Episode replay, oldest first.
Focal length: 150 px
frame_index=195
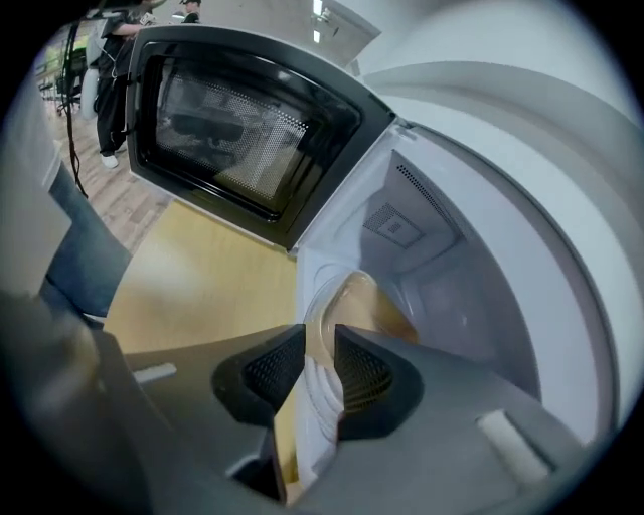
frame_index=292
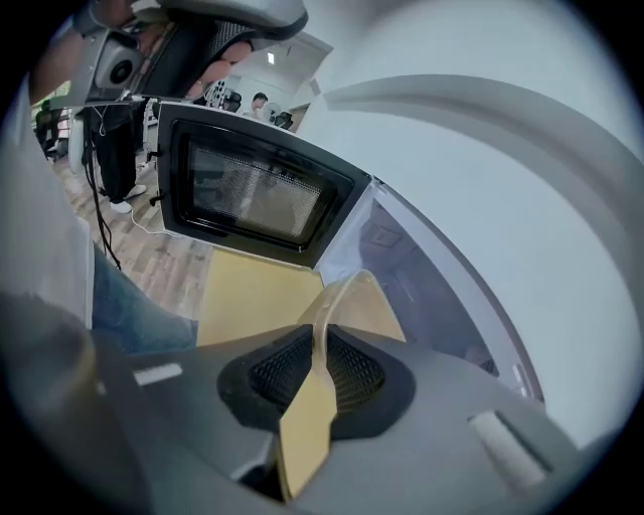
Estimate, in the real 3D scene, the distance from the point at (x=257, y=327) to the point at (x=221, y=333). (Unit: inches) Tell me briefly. Roughly 2.3 inches in a straight line.
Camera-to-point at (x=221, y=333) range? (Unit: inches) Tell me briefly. Around 7.9 inches.
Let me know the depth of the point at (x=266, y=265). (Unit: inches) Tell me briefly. Around 12.6 inches.
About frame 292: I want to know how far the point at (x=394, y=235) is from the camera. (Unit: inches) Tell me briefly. Approximately 15.2 inches.
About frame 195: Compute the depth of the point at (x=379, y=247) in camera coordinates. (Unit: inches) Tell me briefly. Estimated at 11.7 inches.
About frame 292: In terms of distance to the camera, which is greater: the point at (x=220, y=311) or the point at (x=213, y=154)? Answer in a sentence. The point at (x=220, y=311) is farther.
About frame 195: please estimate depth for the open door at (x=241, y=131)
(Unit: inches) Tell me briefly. Looks like 5.3 inches.
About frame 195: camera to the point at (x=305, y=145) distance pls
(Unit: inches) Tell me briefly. 5.7 inches or so.
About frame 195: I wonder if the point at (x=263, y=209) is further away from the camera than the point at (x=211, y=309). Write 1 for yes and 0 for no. 1
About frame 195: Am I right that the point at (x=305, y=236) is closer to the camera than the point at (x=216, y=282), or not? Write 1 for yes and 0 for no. 0
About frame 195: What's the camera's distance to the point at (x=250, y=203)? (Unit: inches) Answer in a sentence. It's about 8.1 inches away.
